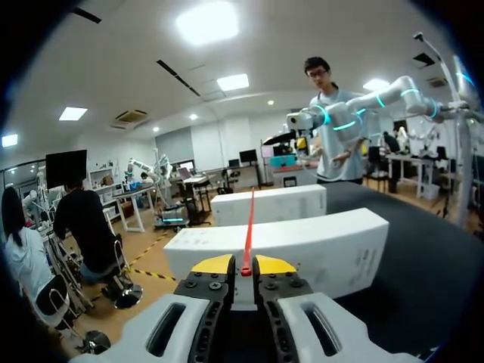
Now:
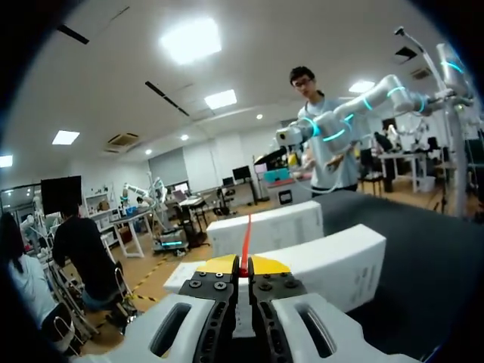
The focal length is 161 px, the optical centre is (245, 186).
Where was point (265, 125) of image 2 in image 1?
[275, 111]
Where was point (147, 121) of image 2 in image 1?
[156, 98]
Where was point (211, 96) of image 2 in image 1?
[223, 78]
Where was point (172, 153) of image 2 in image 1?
[179, 131]
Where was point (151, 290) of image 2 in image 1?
[149, 265]
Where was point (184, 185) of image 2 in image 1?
[190, 164]
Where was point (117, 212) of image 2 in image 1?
[121, 186]
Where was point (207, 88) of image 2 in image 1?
[220, 70]
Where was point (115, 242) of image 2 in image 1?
[116, 216]
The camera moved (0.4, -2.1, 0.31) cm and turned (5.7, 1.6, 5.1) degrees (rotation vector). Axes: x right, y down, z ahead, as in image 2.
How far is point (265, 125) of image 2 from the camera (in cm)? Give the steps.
Match in image 1: (275, 111)
Lens distortion: too large to triangulate
Depth ≈ 482.9 cm
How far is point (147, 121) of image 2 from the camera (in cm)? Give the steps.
Match in image 1: (156, 98)
Lens distortion: too large to triangulate
Depth ≈ 277.2 cm
